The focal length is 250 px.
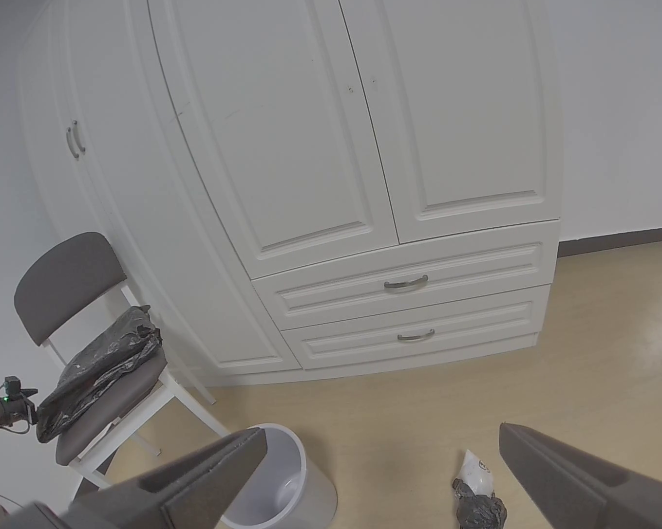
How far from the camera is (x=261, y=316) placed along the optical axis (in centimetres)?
74.0

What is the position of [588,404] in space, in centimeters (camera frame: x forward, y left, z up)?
(39.1, -69.3, -36.0)

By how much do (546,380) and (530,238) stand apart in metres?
0.44

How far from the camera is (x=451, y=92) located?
1.316 ft

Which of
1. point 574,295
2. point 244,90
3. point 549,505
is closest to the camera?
point 549,505

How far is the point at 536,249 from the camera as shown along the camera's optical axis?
489mm

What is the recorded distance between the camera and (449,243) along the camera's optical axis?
1.748 feet

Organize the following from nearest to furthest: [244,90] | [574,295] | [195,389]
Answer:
1. [244,90]
2. [574,295]
3. [195,389]

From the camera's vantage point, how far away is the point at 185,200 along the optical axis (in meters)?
0.60

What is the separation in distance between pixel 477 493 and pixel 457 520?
95mm

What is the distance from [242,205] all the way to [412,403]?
70.8 centimetres

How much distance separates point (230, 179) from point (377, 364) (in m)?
0.67

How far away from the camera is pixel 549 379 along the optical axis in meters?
0.52

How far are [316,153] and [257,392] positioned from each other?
862 mm

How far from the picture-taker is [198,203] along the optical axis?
599 mm

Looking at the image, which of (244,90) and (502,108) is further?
(244,90)

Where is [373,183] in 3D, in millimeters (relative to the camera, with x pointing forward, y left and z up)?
(514, -85, 170)

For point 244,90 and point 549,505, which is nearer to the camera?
point 549,505

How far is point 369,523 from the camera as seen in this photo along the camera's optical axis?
38.5 centimetres

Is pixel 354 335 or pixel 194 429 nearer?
pixel 354 335

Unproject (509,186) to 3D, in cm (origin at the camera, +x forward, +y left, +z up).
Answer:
(45.0, -37.1, 18.3)

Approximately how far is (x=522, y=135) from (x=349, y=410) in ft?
2.82

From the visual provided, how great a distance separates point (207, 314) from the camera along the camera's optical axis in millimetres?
776
